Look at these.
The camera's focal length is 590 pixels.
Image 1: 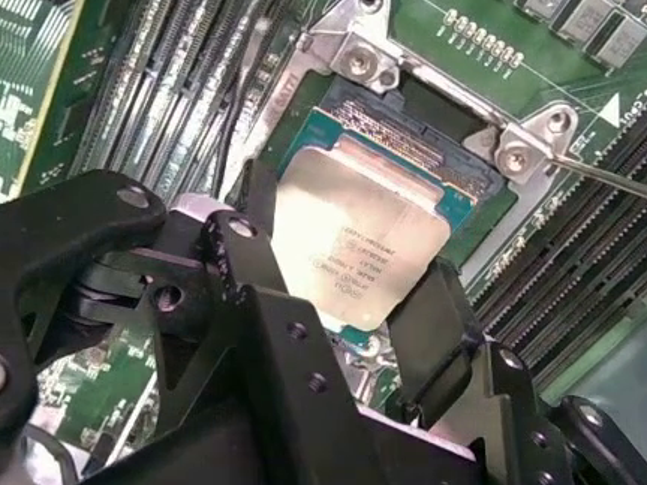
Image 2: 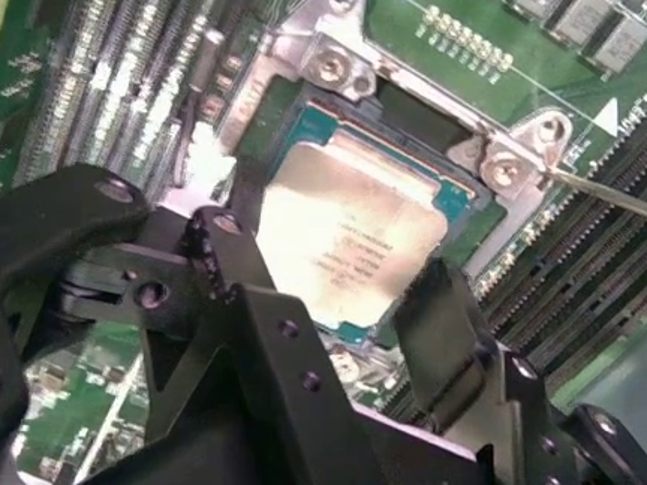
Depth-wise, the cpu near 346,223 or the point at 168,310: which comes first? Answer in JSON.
{"estimate": "point at 168,310"}
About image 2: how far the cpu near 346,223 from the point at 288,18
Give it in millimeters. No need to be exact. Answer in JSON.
{"estimate_mm": 48}
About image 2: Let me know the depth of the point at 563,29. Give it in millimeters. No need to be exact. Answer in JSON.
{"estimate_mm": 125}
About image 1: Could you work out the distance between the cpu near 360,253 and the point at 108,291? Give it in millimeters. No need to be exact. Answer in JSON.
{"estimate_mm": 67}
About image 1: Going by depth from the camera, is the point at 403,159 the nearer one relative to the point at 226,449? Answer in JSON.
{"estimate": false}
